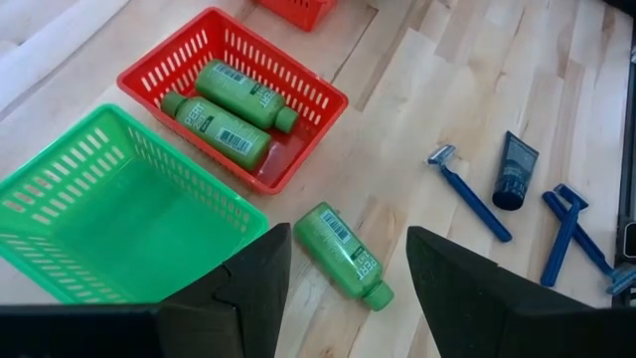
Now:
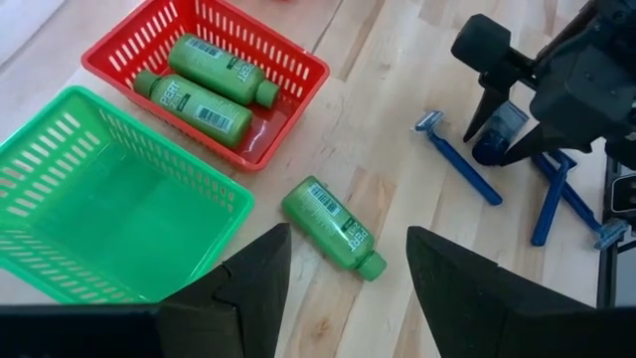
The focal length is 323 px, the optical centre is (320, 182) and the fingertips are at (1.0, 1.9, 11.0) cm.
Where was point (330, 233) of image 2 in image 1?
[339, 260]
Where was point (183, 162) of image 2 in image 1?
[202, 181]
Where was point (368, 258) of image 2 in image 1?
[376, 287]
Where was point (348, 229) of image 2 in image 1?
[357, 257]
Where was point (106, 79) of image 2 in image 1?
[137, 98]
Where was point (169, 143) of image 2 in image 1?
[190, 162]
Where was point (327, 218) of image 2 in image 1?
[337, 245]
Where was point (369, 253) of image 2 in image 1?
[377, 282]
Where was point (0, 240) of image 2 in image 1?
[23, 246]
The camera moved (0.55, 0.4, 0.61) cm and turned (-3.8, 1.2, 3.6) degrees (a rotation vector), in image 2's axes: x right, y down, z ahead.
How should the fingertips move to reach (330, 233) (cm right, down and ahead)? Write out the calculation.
In image 1: (339, 260)
Lens distortion: small
Corrected for the turn = (339, 260) rotated by (3.8, -1.2, -3.6) degrees = (336, 236)
Parallax in x = 336 - 330 = 6 px, too small to triangulate
Depth ≈ 25.4 cm
Right of the camera = (x - centre x) * depth / focal length = (330 - 320) * 25.4 / 323 = 0.8 cm
Down from the camera = (y - centre y) * depth / focal length = (233 - 182) * 25.4 / 323 = 4.0 cm
From the fingertips = (right, down, depth) - fingertips = (0.8, 4.0, 25.4) - (1.0, 1.9, 11.0) = (-0.2, 2.1, 14.4) cm
Between the fingers? no
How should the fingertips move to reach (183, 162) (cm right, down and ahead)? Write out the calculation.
In image 1: (202, 181)
Lens distortion: small
Corrected for the turn = (202, 181) rotated by (3.8, -1.2, -3.6) degrees = (194, 167)
Parallax in x = 194 - 183 = 11 px
Pixels from centre = 194 - 320 = -126 px
Depth = (focal length * move right - pixels from centre * move ahead) / parallax = (323 * 0.55 - (-126) * 0.61) / 11 = (177.65 - (-76.86)) / 11 = 254.51 / 11 = 23.1 cm
Right of the camera = (x - centre x) * depth / focal length = (183 - 320) * 23.1 / 323 = -9.8 cm
Down from the camera = (y - centre y) * depth / focal length = (162 - 182) * 23.1 / 323 = -1.4 cm
From the fingertips = (right, down, depth) - fingertips = (-9.8, -1.4, 23.1) - (1.0, 1.9, 11.0) = (-10.8, -3.3, 12.1) cm
Between the fingers? no
